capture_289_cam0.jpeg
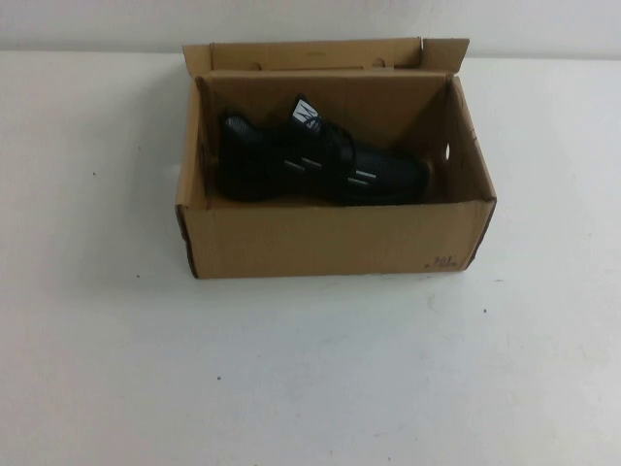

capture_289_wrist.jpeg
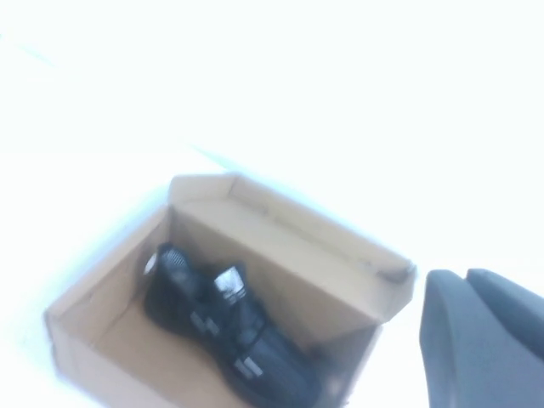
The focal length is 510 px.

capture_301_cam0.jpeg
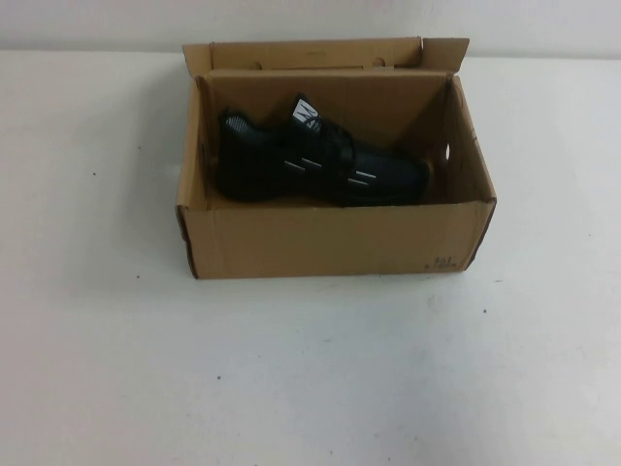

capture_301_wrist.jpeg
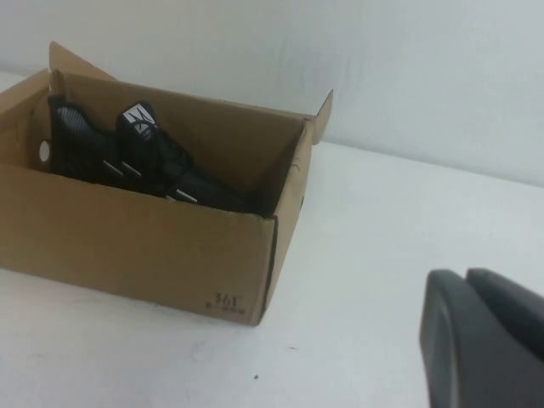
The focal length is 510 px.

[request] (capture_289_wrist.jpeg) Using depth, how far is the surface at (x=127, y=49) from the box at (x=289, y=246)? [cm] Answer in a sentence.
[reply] The distance from the surface at (x=127, y=49) to the box at (x=289, y=246) is 49.5 cm.
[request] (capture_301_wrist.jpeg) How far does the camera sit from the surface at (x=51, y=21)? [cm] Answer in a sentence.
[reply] The depth of the surface at (x=51, y=21) is 86.2 cm.
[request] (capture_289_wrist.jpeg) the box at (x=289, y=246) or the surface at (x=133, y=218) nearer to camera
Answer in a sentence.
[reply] Of the two, the box at (x=289, y=246) and the surface at (x=133, y=218), the one nearest the camera is the box at (x=289, y=246).
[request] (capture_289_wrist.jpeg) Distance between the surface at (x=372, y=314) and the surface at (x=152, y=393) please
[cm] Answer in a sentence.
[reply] The actual distance between the surface at (x=372, y=314) and the surface at (x=152, y=393) is close to 27.2 cm.
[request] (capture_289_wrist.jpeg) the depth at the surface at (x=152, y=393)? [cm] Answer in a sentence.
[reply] The surface at (x=152, y=393) appears at a camera distance of 51.0 cm.
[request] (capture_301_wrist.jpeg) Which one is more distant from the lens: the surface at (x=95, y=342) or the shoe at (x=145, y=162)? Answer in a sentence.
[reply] Depth comparison of the surface at (x=95, y=342) and the shoe at (x=145, y=162): the farther is the shoe at (x=145, y=162).
